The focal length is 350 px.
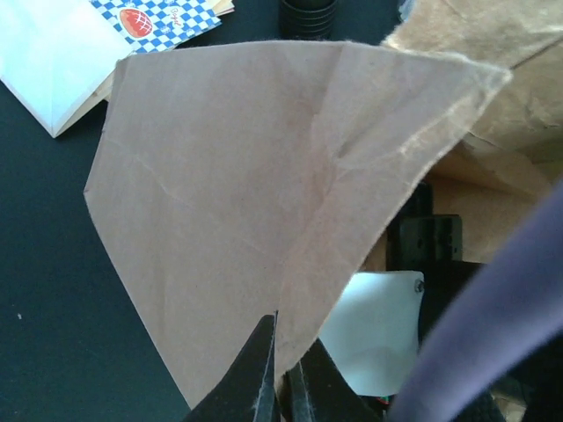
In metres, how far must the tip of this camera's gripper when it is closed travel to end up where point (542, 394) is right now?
0.07

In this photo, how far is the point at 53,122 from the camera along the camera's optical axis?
0.42 metres

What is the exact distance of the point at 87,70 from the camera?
0.41 metres

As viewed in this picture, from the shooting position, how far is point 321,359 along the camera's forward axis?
6.6 cm

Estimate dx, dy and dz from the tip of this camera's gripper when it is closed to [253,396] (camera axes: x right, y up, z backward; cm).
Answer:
(-0.5, 0.4, 4.2)

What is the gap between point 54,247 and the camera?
0.39 metres

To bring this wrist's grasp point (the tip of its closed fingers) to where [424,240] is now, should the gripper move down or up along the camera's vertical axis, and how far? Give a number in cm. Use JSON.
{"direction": "up", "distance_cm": 2.0}

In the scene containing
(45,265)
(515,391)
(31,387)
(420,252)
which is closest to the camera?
(515,391)

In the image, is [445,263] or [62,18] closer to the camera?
[445,263]

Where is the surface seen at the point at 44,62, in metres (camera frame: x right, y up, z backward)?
(-0.291, 0.185, -0.417)

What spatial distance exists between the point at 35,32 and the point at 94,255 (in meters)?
0.29

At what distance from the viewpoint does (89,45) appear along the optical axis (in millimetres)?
413

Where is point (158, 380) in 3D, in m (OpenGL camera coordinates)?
(-0.130, -0.175, -0.360)

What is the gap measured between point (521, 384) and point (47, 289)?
424mm

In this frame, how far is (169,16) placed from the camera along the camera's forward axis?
1.529 ft

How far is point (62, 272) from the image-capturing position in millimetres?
380

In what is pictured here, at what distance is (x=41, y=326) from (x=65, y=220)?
118mm

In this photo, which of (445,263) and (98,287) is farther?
(98,287)

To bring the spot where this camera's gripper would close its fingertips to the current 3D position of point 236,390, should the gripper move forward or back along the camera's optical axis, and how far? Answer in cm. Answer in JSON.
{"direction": "back", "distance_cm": 4.0}

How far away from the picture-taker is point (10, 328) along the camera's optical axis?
355 millimetres

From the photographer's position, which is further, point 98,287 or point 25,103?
point 25,103

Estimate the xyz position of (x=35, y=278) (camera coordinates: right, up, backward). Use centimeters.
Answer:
(-27.1, -7.1, -37.4)

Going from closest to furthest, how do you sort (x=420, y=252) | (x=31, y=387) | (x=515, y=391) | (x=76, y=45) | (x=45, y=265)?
(x=515, y=391) < (x=420, y=252) < (x=31, y=387) < (x=45, y=265) < (x=76, y=45)

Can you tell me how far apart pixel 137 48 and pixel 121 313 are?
12.96 inches

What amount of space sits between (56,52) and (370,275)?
0.47 meters

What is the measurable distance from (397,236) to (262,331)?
101 mm

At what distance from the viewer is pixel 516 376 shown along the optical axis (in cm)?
12.9
